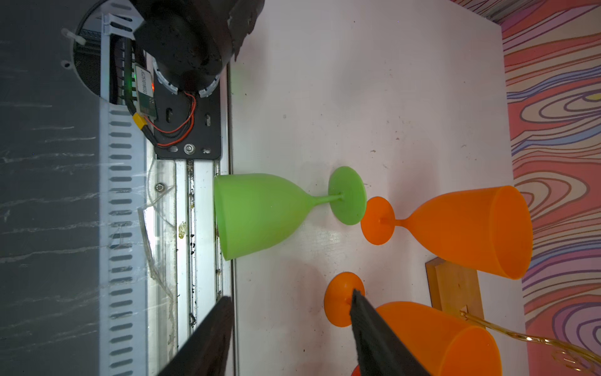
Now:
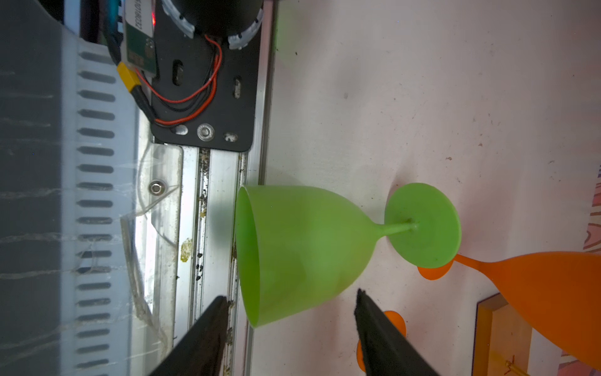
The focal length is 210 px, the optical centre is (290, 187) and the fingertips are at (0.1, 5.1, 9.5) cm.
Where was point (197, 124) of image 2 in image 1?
[184, 144]
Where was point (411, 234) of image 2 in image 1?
[342, 203]
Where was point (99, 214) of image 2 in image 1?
[123, 208]
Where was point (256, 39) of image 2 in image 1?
[217, 90]
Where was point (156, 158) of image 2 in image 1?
[159, 169]
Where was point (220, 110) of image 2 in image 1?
[198, 134]
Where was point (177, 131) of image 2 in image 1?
[171, 150]
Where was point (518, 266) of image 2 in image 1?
[421, 214]
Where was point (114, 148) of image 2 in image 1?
[131, 165]
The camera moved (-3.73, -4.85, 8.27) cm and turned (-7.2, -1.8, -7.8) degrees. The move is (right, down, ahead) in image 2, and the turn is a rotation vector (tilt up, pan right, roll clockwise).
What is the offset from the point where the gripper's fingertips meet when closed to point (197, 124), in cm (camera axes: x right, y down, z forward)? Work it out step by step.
Same point in image 1: (184, 144)
Lens distortion: small
Corrected for the turn = (184, 144) rotated by (7.2, 1.8, 7.8) degrees = (197, 102)
Shift in y = 102 - 124 = -22 px
Pixels from centre = 102 - 187 = -85 px
Depth = (focal length × move down - pixels from centre × move ahead) / shift = (210 × (-4.85) - (-85) × 8.27) / (-22) = (-1018.5 - (-702.95)) / (-22) = -315.55 / (-22) = 14.3 cm
Right of the camera ≈ -6.3 cm
Down from the camera ≈ -4.0 cm
Offset = (right, down, depth) - fingertips = (-6.3, -4.0, 14.3) - (0.1, 5.1, 9.5) = (-6.4, -9.1, 4.8) cm
Would the fingertips close on that exact spot? no
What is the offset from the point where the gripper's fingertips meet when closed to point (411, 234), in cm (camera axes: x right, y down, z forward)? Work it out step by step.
Same point in image 1: (342, 203)
Lens distortion: small
Corrected for the turn = (342, 203) rotated by (7.2, 1.8, 7.8) degrees = (348, 184)
Shift in x = 348 - 411 = -63 px
Pixels from centre = 348 - 290 = 58 px
Depth = (focal length × move right - pixels from centre × move ahead) / shift = (210 × (-3.73) - 58 × 8.27) / (-63) = (-783.3 - 479.66) / (-63) = -1262.96 / (-63) = 20.0 cm
Right of the camera ≈ 11.5 cm
Down from the camera ≈ 4.2 cm
Offset = (right, down, depth) - fingertips = (11.5, 4.2, 20.0) - (0.1, 5.1, 9.5) = (11.4, -0.9, 10.5) cm
Would the fingertips close on that exact spot? no
